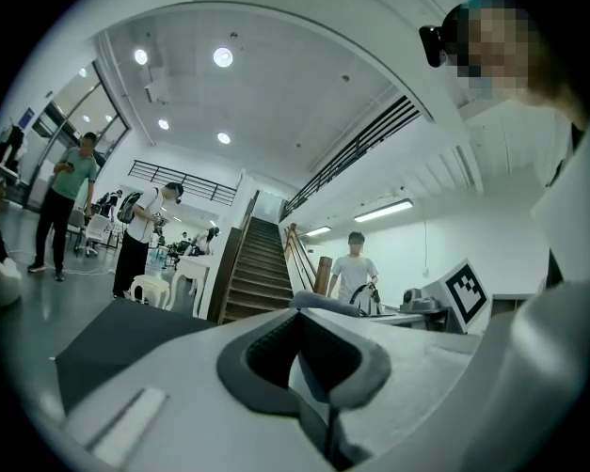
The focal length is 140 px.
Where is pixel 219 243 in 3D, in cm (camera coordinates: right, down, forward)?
(-90.8, 8.4, 160.2)

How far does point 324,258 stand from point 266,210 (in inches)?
214.49

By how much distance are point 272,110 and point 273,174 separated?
9.314 ft

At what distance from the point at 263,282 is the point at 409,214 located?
304.2cm

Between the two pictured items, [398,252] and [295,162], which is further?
[295,162]

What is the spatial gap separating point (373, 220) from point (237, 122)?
19.078 ft

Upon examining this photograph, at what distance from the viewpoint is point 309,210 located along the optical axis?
3.449m

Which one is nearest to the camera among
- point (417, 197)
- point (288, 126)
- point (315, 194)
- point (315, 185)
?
point (417, 197)

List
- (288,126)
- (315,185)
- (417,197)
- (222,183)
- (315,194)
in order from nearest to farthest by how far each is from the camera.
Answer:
(417,197) < (315,194) < (315,185) < (288,126) < (222,183)

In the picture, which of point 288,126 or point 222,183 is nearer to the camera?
point 288,126

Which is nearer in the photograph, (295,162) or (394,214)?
(394,214)

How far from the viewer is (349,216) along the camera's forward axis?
339.4cm

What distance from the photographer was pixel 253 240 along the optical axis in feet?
12.987

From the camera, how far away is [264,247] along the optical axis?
385.1 cm

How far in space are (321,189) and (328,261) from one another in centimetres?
170.5

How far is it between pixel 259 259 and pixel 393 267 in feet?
9.321

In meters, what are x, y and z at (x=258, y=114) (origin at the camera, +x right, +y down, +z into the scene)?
(-1.308, -4.333, 4.078)

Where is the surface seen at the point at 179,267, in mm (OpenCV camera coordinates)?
(-1487, 401, 1514)

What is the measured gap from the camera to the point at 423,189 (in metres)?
1.769

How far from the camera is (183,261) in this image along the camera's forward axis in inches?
60.73

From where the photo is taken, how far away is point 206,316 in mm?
1402

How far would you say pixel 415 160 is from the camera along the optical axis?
1.312 meters

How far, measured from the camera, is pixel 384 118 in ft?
5.986
